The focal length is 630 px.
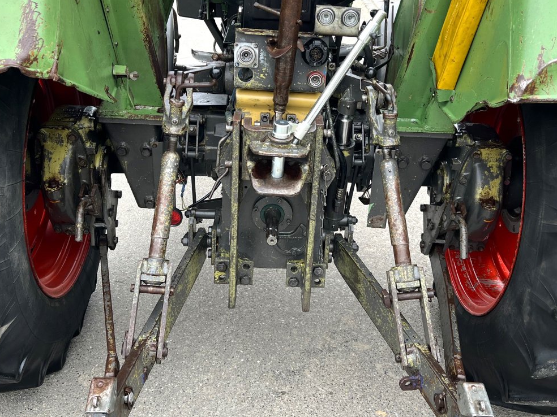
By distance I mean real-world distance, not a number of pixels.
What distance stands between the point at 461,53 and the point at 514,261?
71 cm

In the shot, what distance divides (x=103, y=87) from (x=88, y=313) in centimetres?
140

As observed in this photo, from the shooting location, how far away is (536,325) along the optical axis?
1.95m

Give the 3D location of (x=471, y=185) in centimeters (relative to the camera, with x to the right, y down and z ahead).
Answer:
(69, -9, 225)

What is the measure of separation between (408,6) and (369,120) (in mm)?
669

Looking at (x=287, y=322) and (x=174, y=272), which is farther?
(x=287, y=322)

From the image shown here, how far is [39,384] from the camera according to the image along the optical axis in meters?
2.41

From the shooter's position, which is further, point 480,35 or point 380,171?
point 380,171

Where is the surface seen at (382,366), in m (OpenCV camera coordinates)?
(0.45, 0.68, 2.77)

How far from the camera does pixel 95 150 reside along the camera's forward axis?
92.3 inches

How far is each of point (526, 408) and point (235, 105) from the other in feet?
4.91

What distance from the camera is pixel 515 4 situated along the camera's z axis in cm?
162

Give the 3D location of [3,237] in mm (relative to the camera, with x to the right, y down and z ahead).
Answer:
(-819, 85, 1874)

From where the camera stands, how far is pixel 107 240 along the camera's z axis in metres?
2.50

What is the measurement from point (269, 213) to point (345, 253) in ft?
1.22

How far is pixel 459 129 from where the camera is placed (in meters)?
2.28

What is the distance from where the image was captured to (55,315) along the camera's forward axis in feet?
7.83

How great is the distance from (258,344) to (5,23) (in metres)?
1.83

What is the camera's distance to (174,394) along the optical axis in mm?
2567

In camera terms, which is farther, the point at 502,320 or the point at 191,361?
the point at 191,361

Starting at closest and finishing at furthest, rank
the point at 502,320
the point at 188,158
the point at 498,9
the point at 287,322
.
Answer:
the point at 498,9
the point at 502,320
the point at 188,158
the point at 287,322

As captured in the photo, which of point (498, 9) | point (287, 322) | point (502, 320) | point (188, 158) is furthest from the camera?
point (287, 322)

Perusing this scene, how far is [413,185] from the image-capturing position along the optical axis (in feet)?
8.33
